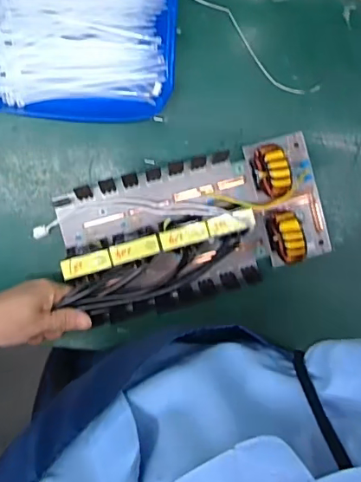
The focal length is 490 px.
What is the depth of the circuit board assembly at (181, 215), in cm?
47.7
